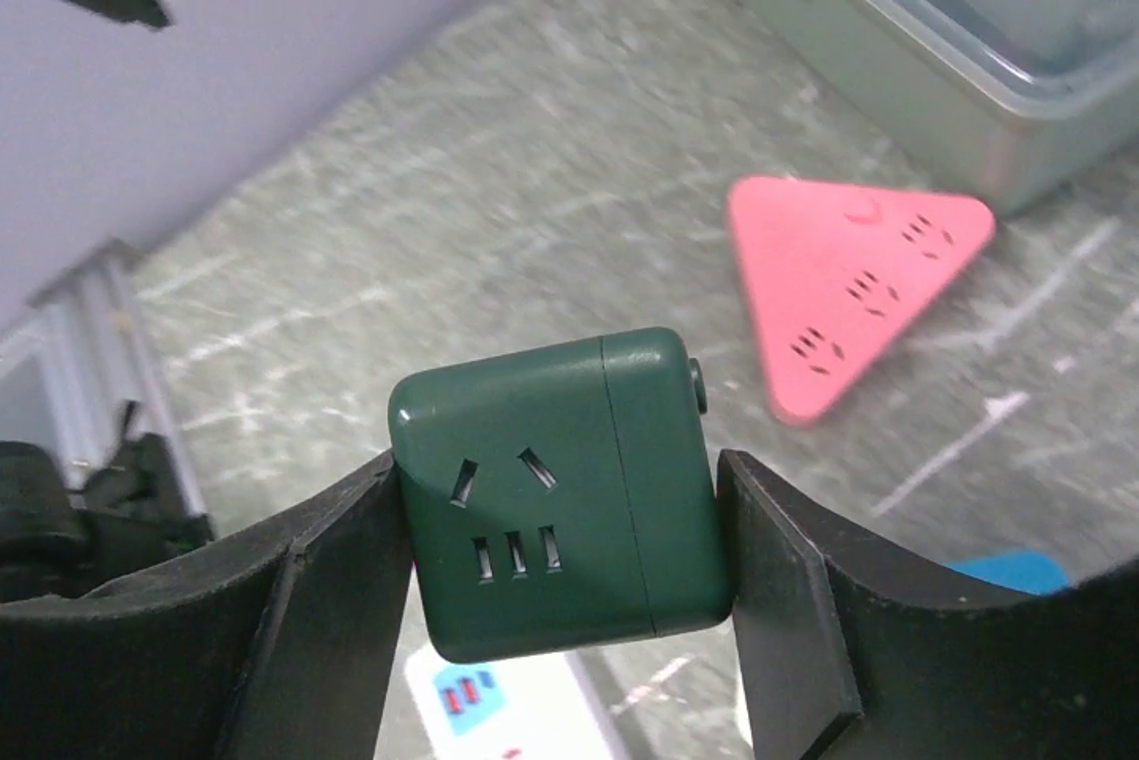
1. The dark green plug stays put; to reach it, must the pink adapter move farther from the camera or closer to it?
[A] farther
[B] closer
[B]
2. Judging by the image, which way, down or up, should the white power strip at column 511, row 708 go to reach the dark green plug?
[A] down
[B] up
[B]
3. Seen from the camera, does the white power strip have to move closer or farther to get over to the dark green plug?
[A] farther
[B] closer
[B]
4. Does the dark green plug measure narrower than 40 mm?
[A] Yes
[B] No
[B]
5. Which is it in the photo: is the dark green plug to the left or to the right of the pink adapter?
[A] left
[B] right
[A]
